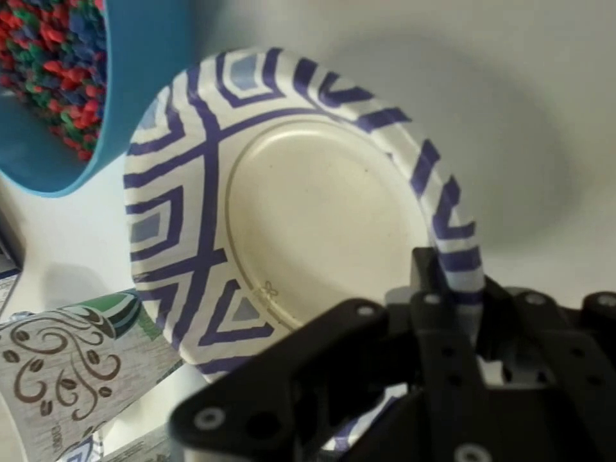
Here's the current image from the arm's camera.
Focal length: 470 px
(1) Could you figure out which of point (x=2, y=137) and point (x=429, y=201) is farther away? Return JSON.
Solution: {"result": "point (x=2, y=137)"}
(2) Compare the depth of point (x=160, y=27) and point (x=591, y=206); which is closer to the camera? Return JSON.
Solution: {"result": "point (x=591, y=206)"}
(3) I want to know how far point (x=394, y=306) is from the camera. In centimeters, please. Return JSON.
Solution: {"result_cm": 13.4}
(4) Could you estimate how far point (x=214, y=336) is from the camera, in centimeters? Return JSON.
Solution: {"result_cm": 21.1}
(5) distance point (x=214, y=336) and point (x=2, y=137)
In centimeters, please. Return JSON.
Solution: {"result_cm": 18.4}
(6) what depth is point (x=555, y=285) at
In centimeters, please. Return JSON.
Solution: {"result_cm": 17.3}
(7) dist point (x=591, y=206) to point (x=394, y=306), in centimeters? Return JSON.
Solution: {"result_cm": 8.4}
